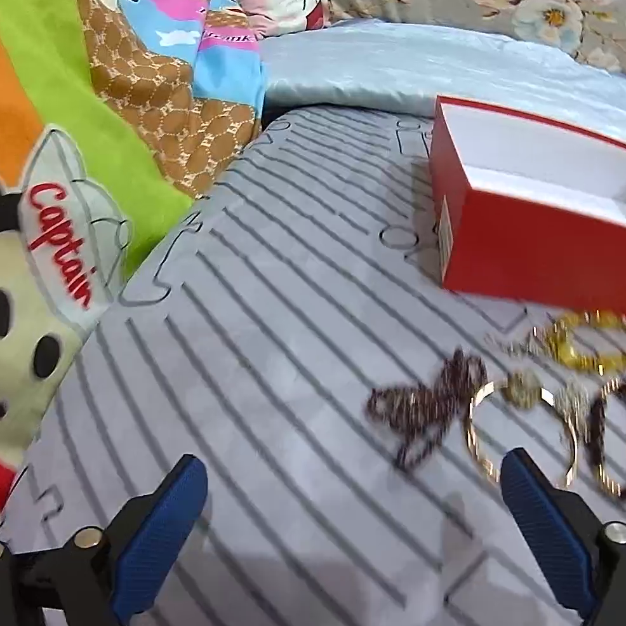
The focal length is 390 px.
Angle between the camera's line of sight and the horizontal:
47°
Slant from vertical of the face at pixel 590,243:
2°
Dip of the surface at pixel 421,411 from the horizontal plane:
3°
